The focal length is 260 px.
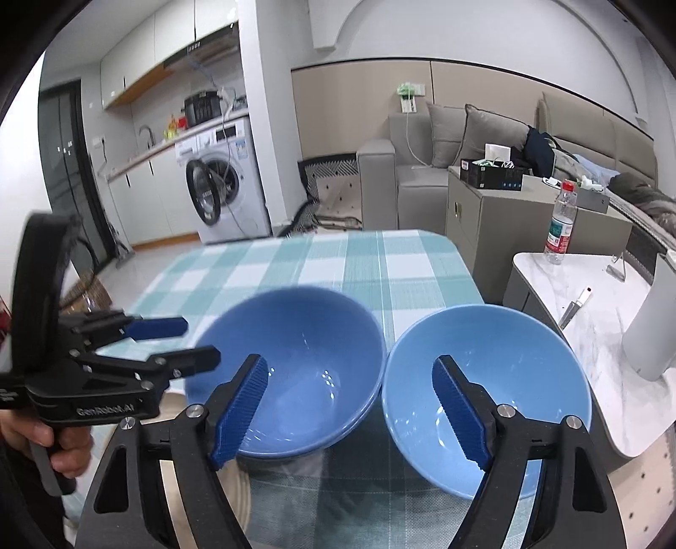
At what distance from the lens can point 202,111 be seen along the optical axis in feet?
3.982

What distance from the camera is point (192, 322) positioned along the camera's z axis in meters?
0.371

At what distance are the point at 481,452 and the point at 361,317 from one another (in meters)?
0.162

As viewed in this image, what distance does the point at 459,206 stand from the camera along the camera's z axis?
827mm

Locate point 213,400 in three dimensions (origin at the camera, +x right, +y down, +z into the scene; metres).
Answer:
(-0.049, 0.039, 0.077)

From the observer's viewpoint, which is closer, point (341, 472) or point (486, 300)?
point (341, 472)

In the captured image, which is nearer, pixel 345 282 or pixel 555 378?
pixel 555 378

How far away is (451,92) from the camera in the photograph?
1357 mm

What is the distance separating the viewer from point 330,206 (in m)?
2.026

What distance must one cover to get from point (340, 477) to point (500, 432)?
0.176 m

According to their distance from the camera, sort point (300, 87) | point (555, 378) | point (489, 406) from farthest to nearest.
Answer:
1. point (300, 87)
2. point (555, 378)
3. point (489, 406)

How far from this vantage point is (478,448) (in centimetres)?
6.5

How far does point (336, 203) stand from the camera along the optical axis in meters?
2.028

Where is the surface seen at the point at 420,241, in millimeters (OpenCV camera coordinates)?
(141, -103, 500)

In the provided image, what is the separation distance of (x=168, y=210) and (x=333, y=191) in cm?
142.7

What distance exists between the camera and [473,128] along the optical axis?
107.9 centimetres

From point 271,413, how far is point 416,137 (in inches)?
71.76

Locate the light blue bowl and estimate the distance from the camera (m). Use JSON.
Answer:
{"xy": [524, 373], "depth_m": 0.189}
